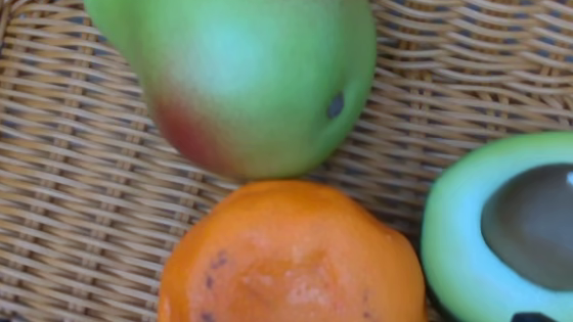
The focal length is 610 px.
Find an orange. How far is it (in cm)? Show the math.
Position in the image: (294, 304)
Opposite edges: (159, 306), (425, 306)
Size in pixels = 425 − 159 = 266 px
Physical size ≈ 6.8 cm
Distance = focal length × physical size ÷ size in pixels = 610 × 6.8 ÷ 266 = 15.6 cm
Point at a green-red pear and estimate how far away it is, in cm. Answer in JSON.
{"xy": [240, 55], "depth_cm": 14.3}
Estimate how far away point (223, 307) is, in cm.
15.1
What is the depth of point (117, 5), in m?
0.178
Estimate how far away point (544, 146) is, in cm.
16.5
